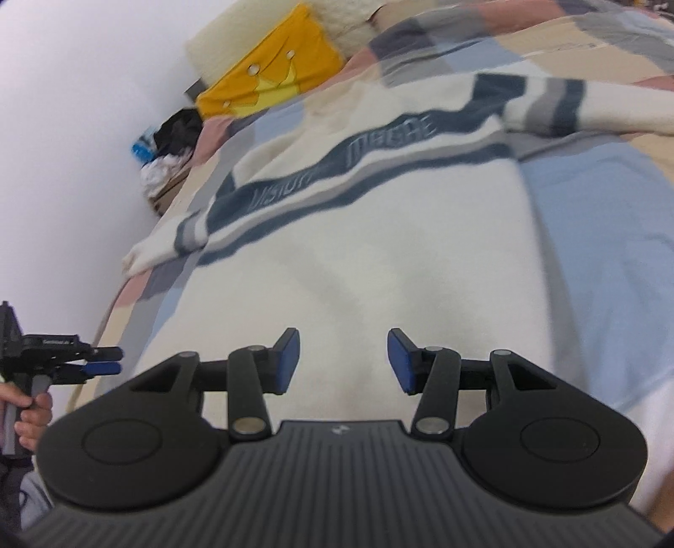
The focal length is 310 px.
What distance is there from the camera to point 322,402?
207mm

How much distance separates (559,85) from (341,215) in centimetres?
36.4

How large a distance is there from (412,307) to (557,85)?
1.280ft

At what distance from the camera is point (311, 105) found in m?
0.769

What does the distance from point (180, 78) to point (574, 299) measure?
172.1cm

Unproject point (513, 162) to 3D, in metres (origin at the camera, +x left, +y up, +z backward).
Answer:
(-0.160, 0.093, -0.254)

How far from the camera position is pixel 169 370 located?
7.7 centimetres

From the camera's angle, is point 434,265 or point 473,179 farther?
point 473,179

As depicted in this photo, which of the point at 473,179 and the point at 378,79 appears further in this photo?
the point at 378,79

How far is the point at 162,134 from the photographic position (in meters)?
1.273

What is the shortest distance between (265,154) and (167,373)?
22.07 inches

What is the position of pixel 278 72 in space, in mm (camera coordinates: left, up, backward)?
(231, 667, -943)

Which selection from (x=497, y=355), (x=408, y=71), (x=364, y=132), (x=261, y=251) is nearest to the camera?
(x=497, y=355)

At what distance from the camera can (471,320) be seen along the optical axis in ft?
0.585

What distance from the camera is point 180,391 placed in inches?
2.65

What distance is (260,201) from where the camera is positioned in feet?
1.623

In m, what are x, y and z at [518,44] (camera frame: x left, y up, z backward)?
(-0.394, 0.490, -0.495)

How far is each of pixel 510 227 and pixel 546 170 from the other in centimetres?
11.3

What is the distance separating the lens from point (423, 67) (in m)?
0.598

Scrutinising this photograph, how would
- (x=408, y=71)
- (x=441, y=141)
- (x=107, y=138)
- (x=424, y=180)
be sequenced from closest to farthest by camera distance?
(x=424, y=180), (x=441, y=141), (x=408, y=71), (x=107, y=138)

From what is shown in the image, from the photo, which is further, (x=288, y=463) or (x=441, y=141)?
(x=441, y=141)

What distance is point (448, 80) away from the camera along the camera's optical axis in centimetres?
42.5

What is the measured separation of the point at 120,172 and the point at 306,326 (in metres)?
1.500
